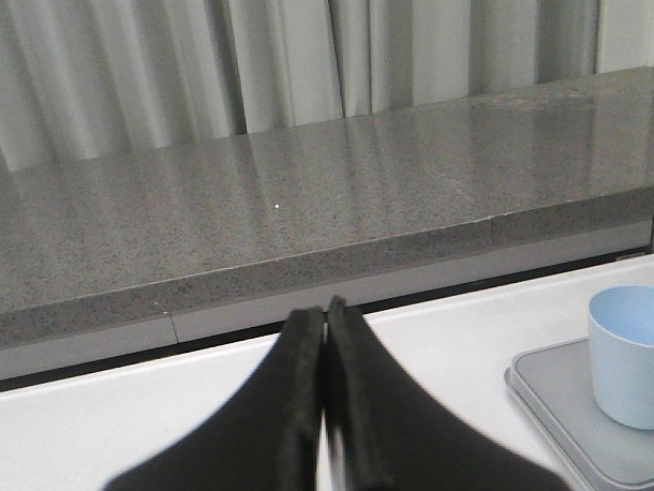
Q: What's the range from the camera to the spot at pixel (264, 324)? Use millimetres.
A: 614
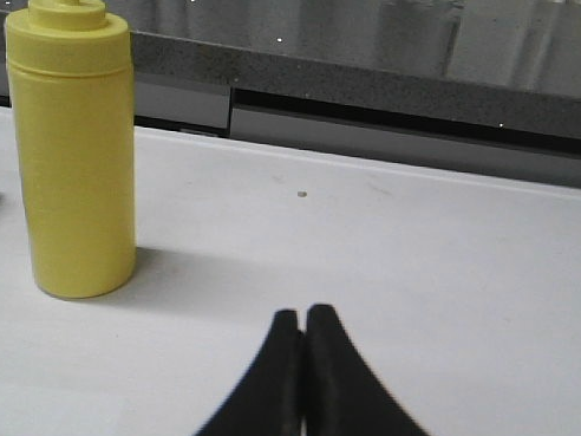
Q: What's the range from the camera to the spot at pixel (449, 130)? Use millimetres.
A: 593
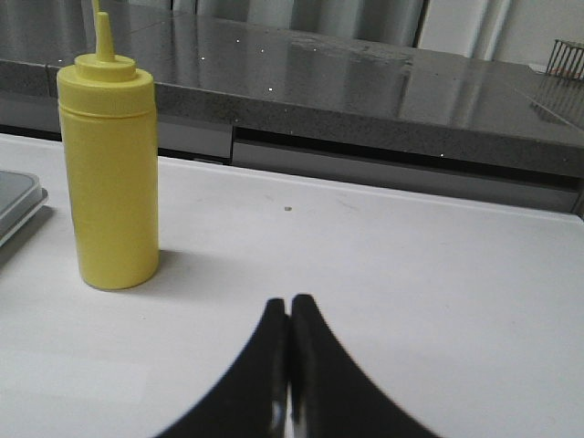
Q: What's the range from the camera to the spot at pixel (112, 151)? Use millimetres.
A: 299
